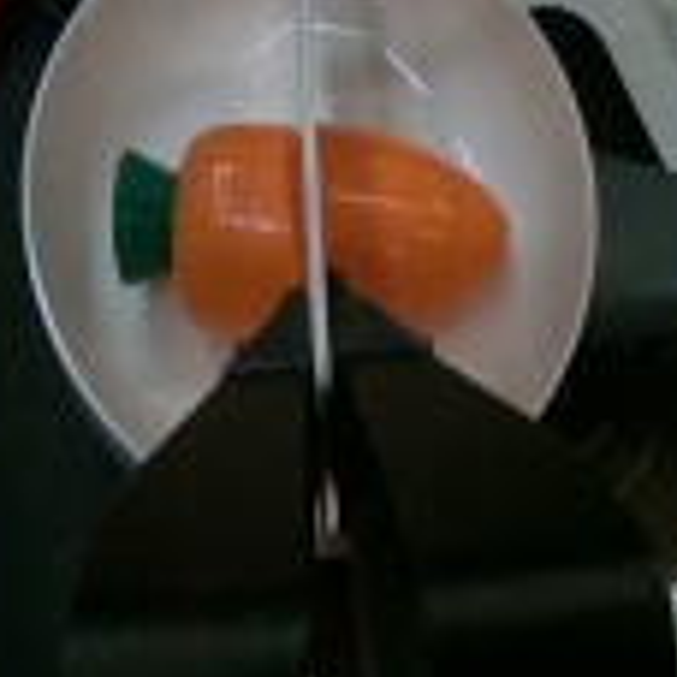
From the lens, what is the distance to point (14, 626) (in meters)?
0.198

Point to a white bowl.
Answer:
(157, 26)

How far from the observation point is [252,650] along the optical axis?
0.073m

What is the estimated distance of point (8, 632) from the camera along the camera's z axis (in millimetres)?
198

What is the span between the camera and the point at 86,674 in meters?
0.072

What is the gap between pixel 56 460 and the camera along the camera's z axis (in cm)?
21.1

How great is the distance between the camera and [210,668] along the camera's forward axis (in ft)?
0.239

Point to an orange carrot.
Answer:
(394,216)
